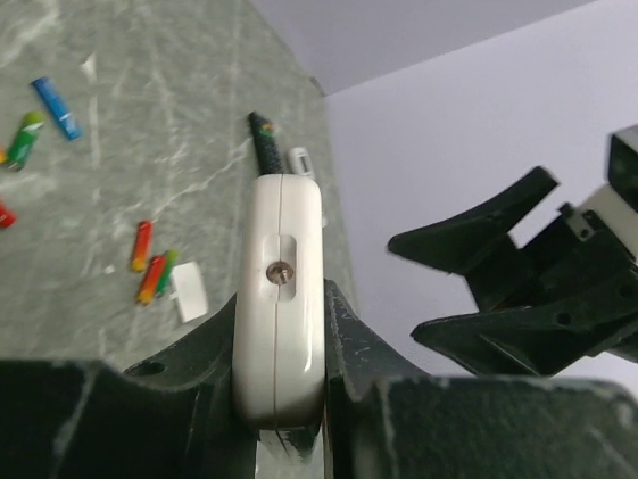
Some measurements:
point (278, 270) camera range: 8.6 centimeters.
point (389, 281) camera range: 87.7 centimeters.
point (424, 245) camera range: 32.2 centimeters.
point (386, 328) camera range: 86.5 centimeters.
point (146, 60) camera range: 41.4 centimeters.
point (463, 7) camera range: 79.9 centimeters.
